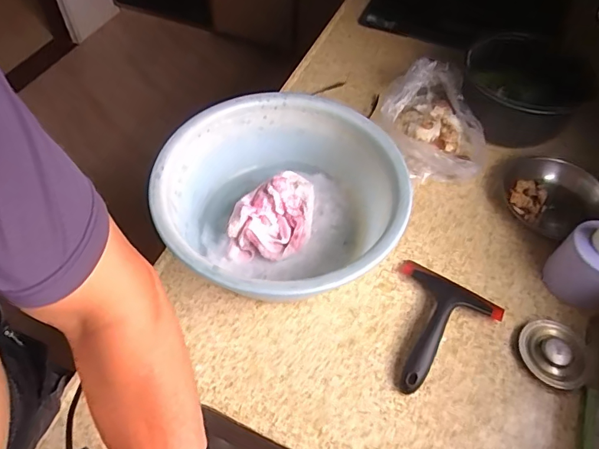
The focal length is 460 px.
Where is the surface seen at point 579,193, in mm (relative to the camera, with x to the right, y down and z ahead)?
(415, -47, 703)

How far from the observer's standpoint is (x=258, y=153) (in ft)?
2.388

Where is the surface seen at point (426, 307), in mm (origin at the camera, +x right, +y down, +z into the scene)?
(167, 109, 627)

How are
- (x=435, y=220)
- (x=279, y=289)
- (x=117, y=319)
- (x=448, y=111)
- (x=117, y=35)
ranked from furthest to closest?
(x=117, y=35)
(x=448, y=111)
(x=435, y=220)
(x=279, y=289)
(x=117, y=319)

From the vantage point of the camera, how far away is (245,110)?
26.80 inches

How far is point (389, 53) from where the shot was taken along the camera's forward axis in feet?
3.110

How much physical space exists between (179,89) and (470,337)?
5.132 ft

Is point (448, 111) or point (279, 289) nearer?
point (279, 289)

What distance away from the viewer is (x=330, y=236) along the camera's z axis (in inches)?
26.76

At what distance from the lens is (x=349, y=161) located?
699 millimetres

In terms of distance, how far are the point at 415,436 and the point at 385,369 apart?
0.255ft

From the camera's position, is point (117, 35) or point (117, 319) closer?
point (117, 319)

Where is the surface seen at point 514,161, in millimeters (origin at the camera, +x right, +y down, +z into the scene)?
(349, -104, 763)

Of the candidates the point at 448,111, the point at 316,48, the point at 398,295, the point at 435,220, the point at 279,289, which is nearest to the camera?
the point at 279,289

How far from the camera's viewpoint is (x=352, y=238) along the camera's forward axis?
67.5 cm

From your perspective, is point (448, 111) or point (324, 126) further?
point (448, 111)

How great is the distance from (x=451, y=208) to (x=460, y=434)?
1.052 feet

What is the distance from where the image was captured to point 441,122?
77.3 centimetres

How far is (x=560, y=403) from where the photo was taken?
562 mm

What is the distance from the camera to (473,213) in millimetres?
722

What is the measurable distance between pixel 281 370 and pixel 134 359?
0.959 ft

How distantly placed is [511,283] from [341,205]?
0.850 feet

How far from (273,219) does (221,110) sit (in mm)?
179
